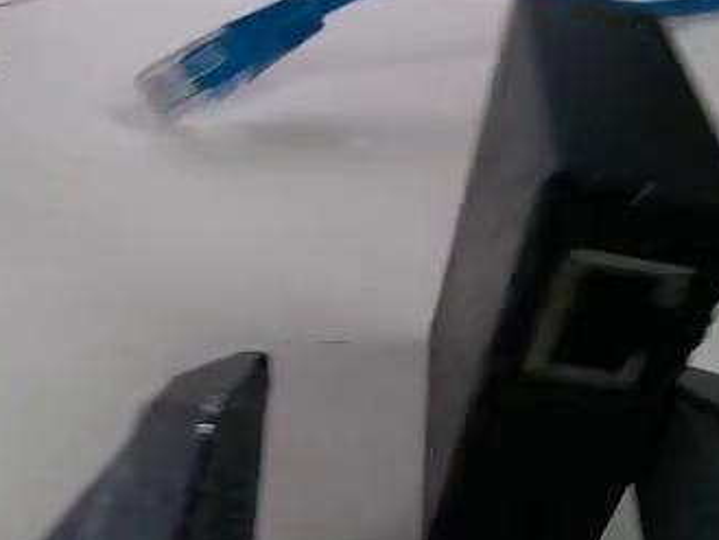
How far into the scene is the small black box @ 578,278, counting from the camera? 7.6 centimetres
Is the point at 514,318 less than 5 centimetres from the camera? no
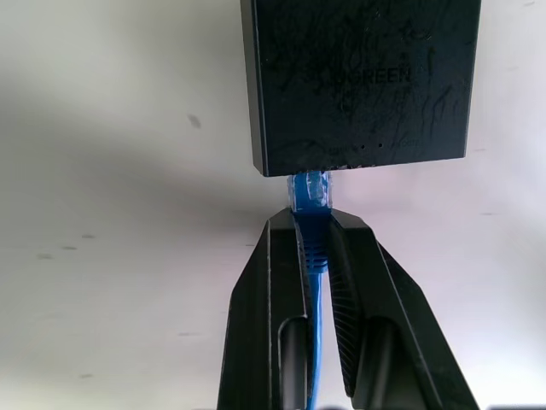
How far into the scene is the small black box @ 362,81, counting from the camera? 6.8 centimetres
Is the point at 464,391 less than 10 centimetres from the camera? yes
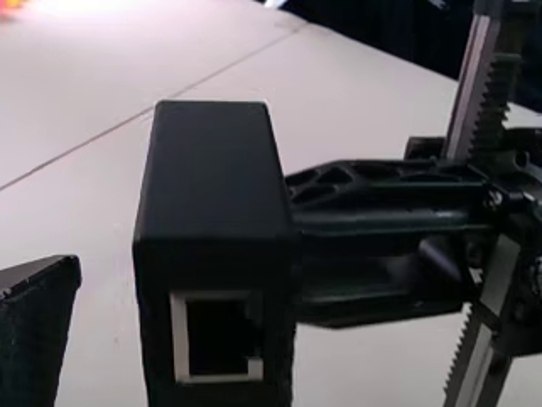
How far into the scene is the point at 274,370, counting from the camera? 9.9 centimetres
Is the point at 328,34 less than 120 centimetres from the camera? yes
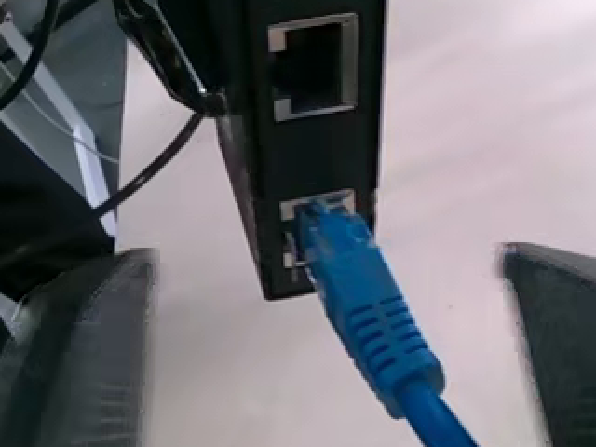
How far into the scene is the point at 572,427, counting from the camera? 8.5 centimetres
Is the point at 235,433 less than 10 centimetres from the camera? no
